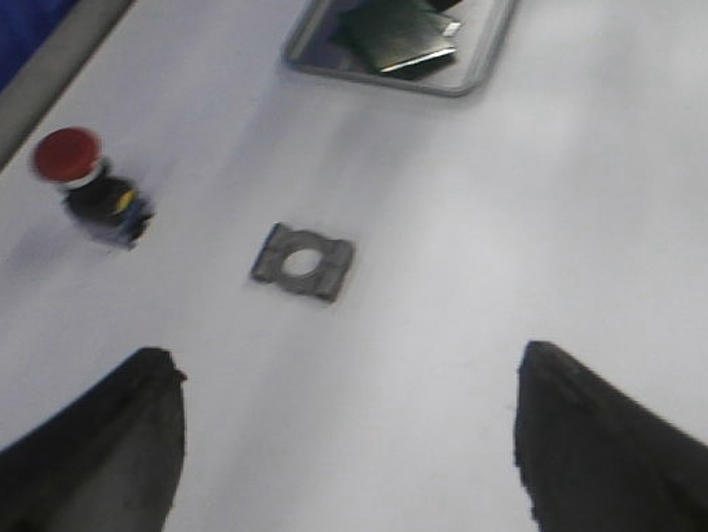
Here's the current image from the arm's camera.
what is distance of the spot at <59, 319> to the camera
40.3 centimetres.

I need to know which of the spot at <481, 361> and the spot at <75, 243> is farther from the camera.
The spot at <75, 243>.

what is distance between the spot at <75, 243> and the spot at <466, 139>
26.0 centimetres.

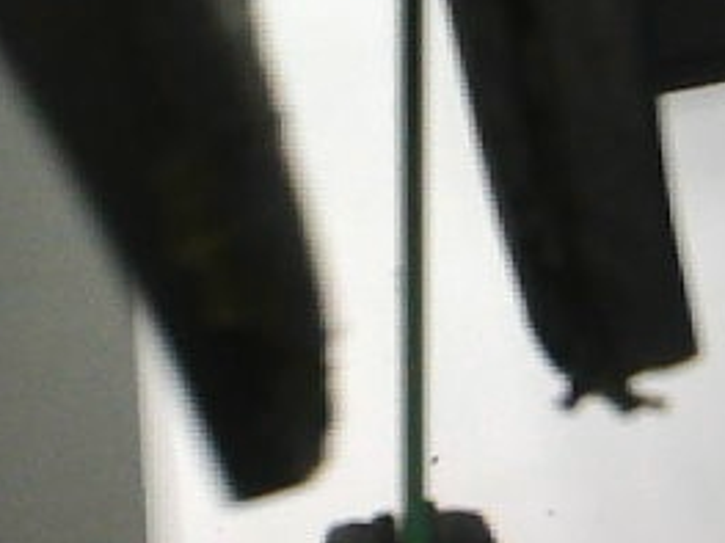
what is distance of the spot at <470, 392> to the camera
28.8 centimetres.

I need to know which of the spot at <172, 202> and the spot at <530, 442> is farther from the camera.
The spot at <530, 442>.

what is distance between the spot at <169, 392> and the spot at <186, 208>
22.2 centimetres.

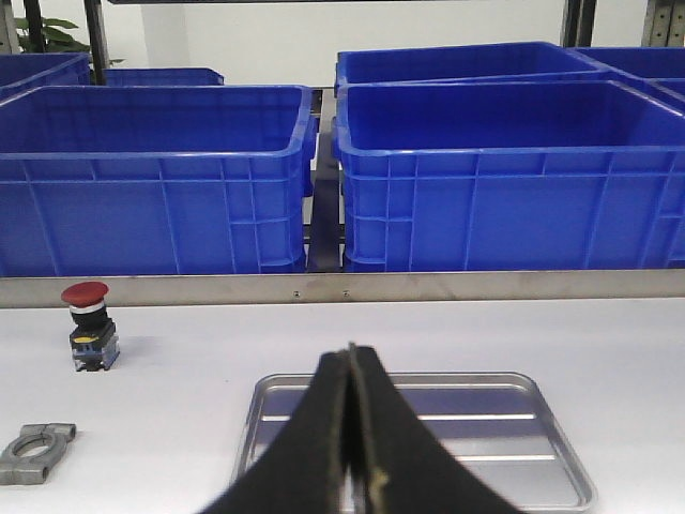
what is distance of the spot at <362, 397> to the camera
9.0 centimetres.

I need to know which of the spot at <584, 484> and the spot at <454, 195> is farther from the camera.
The spot at <454, 195>.

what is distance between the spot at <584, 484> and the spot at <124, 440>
33.2 centimetres.

